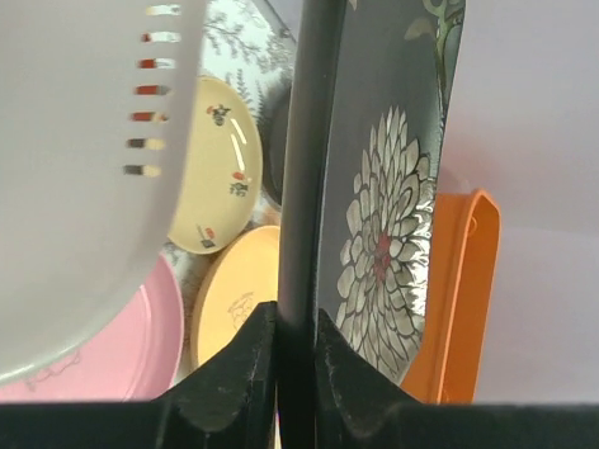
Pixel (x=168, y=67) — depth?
approximately 22.6 cm

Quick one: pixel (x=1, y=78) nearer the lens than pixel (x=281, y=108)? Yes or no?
yes

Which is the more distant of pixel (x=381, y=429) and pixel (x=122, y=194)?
pixel (x=122, y=194)

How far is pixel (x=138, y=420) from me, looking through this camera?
approximately 3.3 cm

